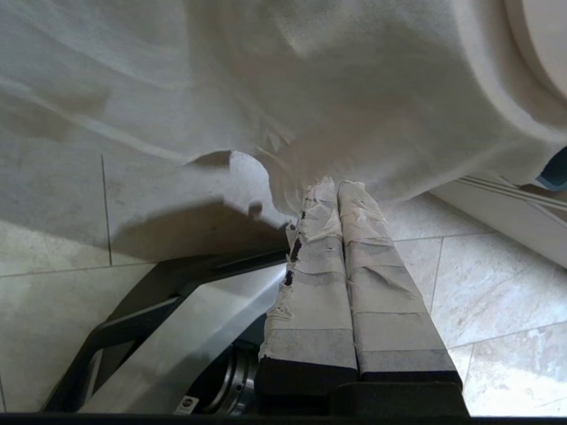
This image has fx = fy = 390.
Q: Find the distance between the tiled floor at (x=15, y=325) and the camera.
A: 66.2 centimeters.
